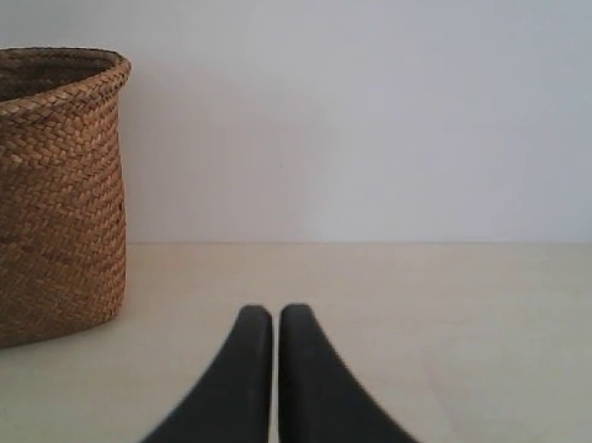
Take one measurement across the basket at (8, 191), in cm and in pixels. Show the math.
Actual span ≈ 29.7 cm
Edges: (11, 49), (11, 346)
Span in the image = 346 − 49 = 297 px
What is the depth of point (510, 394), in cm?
50.2
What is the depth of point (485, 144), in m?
0.671
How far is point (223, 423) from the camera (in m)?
0.075
